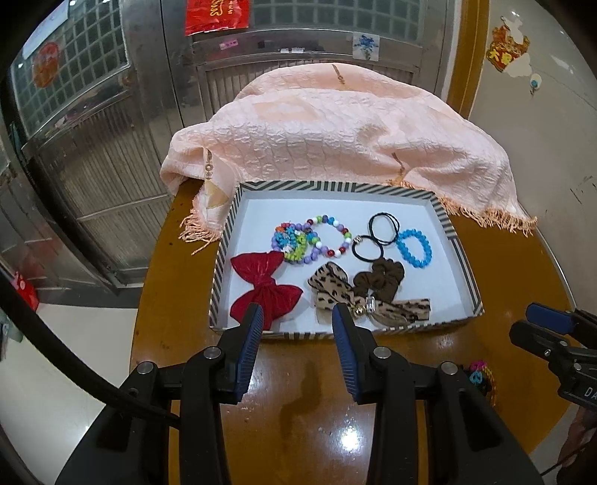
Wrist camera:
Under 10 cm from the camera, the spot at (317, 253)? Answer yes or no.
No
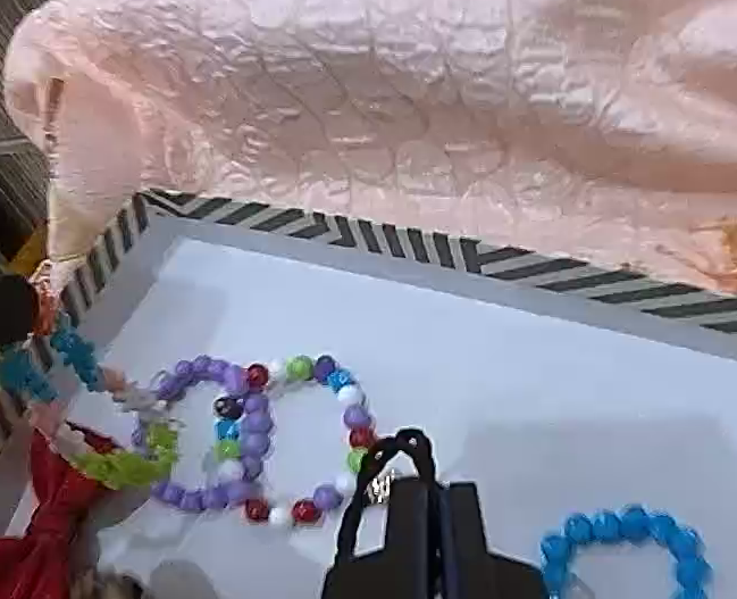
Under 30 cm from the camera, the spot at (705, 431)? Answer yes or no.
Yes
